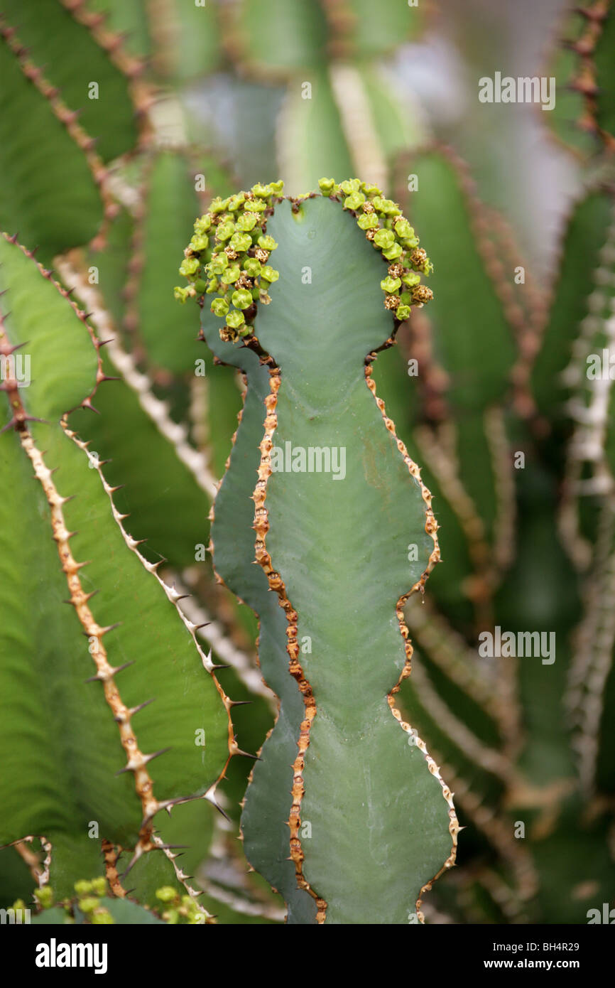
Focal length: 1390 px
Before I go further, how long is the cluster of green flower buds seen at (232, 259)?
a. 0.10 meters b. 0.16 meters c. 0.06 meters d. 0.04 meters
-> c
Before I go further, how long is the green leaf-like stem segment seen at (331, 586)?
a. 0.28 meters b. 1.02 meters c. 0.15 meters d. 0.54 meters
-> a
The cluster of green flower buds seen at (232, 259): how wide?
a. 0.08 meters b. 0.04 meters c. 0.18 meters d. 0.02 meters
-> b
